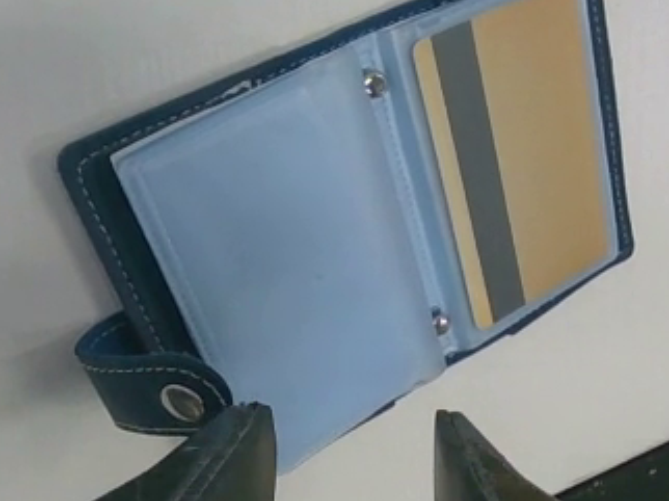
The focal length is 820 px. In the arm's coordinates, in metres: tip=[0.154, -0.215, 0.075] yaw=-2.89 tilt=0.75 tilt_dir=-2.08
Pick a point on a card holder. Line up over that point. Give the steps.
Card holder: pixel (320, 227)
Spot straight below the gripper: (230, 324)
Offset right in the image ≈ 0.026 m
Offset up in the image ≈ 0.019 m
Image right, in the arm's axes = (cos(yaw), sin(yaw)) = (cos(-2.89), sin(-2.89)) = (-0.969, -0.249)
Image up, in the arm's axes = (-sin(yaw), cos(yaw)) = (0.249, -0.969)
Move = offset right * image right + offset up * image up = 0.026 * (-0.969, -0.249) + 0.019 * (0.249, -0.969) = (-0.020, -0.025) m
Goal = tip + move = (0.154, -0.215) + (-0.020, -0.025) = (0.134, -0.240) m
Length of the move = sqrt((-0.020)^2 + (-0.025)^2) = 0.032 m
Already lined up (within 0.02 m)? 0.032 >= 0.02, so no
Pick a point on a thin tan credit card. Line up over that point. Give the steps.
Thin tan credit card: pixel (505, 84)
Spot straight below the gripper: (230, 324)
Offset right in the image ≈ 0.082 m
Offset up in the image ≈ 0.051 m
Image right, in the arm's axes = (cos(yaw), sin(yaw)) = (cos(-2.89), sin(-2.89)) = (-0.969, -0.249)
Image up, in the arm's axes = (-sin(yaw), cos(yaw)) = (0.249, -0.969)
Move = offset right * image right + offset up * image up = 0.082 * (-0.969, -0.249) + 0.051 * (0.249, -0.969) = (-0.067, -0.070) m
Goal = tip + move = (0.154, -0.215) + (-0.067, -0.070) = (0.087, -0.285) m
Length of the move = sqrt((-0.067)^2 + (-0.070)^2) = 0.097 m
Already lined up (within 0.02 m)? 0.097 >= 0.02, so no
